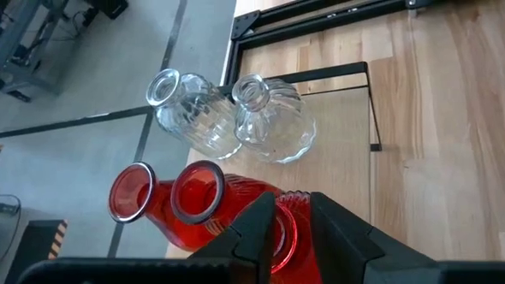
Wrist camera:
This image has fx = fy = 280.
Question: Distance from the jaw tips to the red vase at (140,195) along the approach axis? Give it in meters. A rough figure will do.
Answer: 0.07 metres

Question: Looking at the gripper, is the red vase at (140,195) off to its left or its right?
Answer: left

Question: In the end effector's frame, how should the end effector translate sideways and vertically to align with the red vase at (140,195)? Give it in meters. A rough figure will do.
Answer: left 0.10 metres, down 0.03 metres

